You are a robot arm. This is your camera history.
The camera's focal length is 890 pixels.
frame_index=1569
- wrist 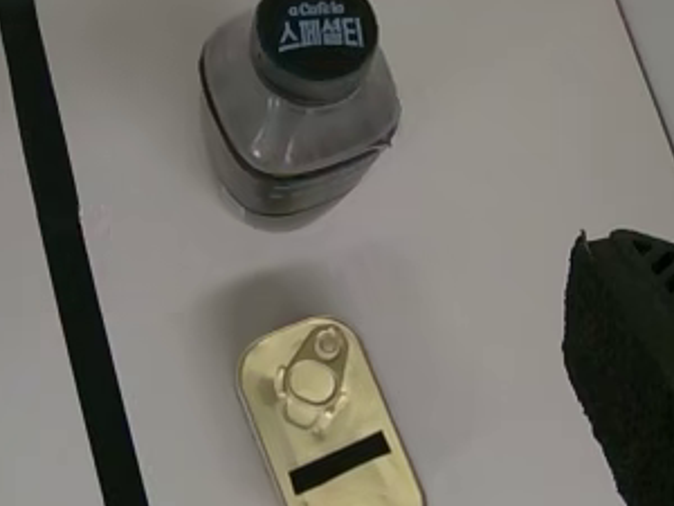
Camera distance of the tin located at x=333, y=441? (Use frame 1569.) 367 mm from the camera.
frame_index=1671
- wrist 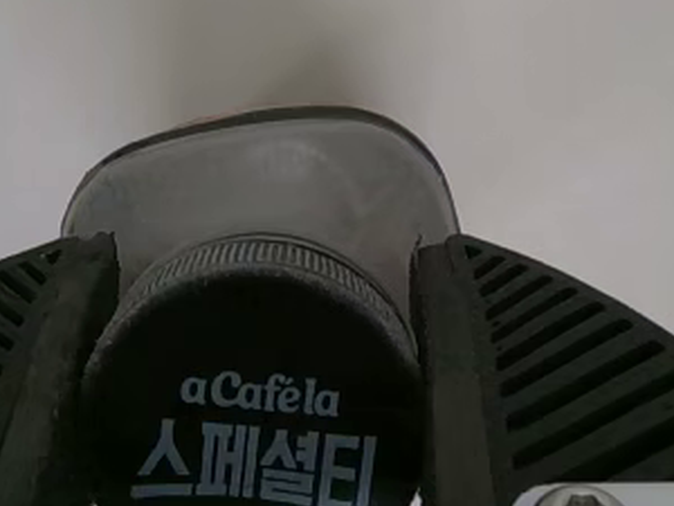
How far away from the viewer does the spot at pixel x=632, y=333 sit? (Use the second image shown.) I'd estimate 92 mm.
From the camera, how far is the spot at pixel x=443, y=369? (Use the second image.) 90 mm, roughly.
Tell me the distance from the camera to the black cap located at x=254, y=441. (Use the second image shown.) Estimated at 92 mm.
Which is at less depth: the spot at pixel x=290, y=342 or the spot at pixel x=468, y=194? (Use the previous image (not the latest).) The spot at pixel x=290, y=342 is in front.
